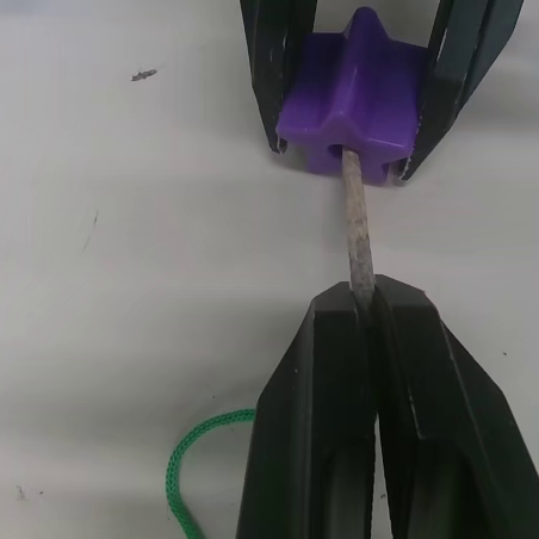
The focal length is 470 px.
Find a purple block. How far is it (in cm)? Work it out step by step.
Pixel: (353, 97)
Edge pixels: (336, 170), (376, 16)
Size in pixels = sqrt((376 - 336)^2 + (170 - 16)^2) = 159 px
Actual size ≈ 3.7 cm
Depth = focal length * actual size / size in pixels = 470 * 3.7 / 159 = 10.9 cm
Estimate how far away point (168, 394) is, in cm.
11.1
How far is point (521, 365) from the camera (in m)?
0.111
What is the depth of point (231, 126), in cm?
13.1
